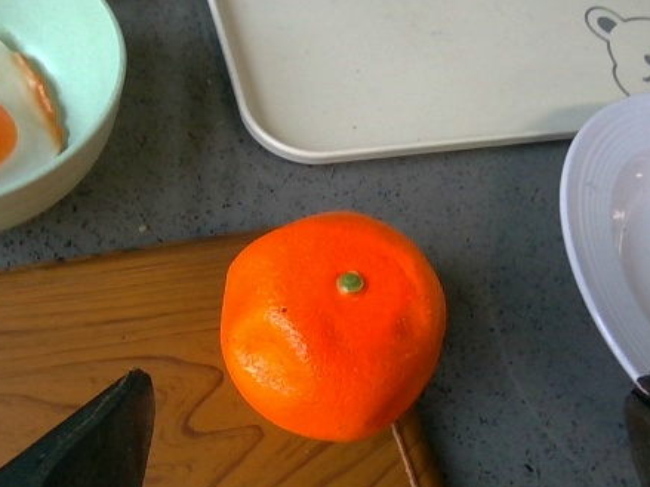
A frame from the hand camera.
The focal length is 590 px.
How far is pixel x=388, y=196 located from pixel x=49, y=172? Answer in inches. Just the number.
5.9
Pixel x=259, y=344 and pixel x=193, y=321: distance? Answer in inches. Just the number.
2.2
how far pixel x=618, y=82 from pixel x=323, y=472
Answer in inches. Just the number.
11.8
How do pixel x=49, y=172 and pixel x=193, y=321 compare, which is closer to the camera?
pixel x=49, y=172
